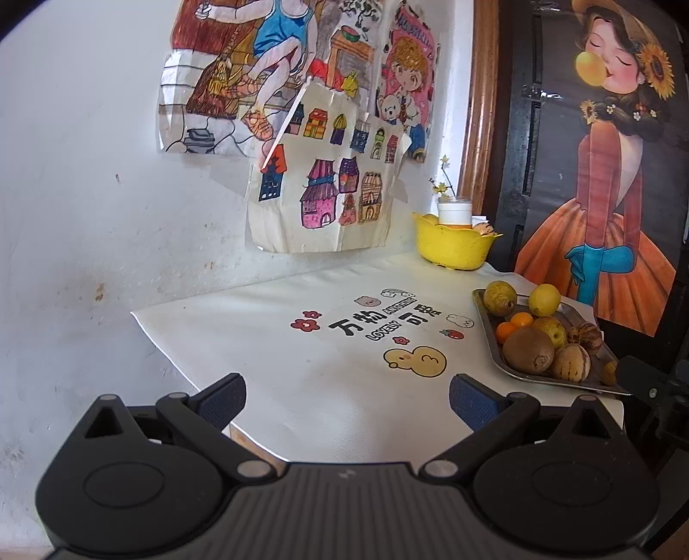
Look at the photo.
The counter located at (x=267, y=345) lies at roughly 29.2 cm from the camera.
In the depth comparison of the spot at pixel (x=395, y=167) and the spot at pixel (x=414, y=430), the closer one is the spot at pixel (x=414, y=430).
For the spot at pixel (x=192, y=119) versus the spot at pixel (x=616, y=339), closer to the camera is the spot at pixel (x=192, y=119).
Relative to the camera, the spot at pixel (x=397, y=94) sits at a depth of 55.5 cm.
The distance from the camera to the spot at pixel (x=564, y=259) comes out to 83.2 cm.
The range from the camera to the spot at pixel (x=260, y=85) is 32.8 cm.
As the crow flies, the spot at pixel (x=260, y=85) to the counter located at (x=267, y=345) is 31.8 cm.
